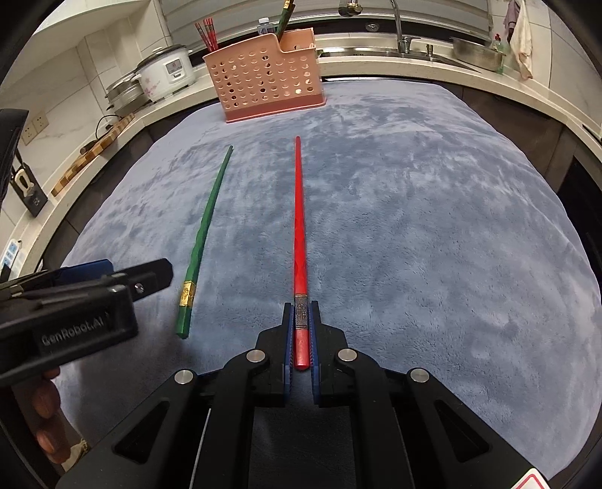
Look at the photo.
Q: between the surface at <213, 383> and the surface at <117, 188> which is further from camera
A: the surface at <117, 188>
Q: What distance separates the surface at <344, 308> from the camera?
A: 12 cm
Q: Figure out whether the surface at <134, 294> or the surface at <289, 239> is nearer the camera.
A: the surface at <134, 294>
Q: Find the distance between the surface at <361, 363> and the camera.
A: 7 cm
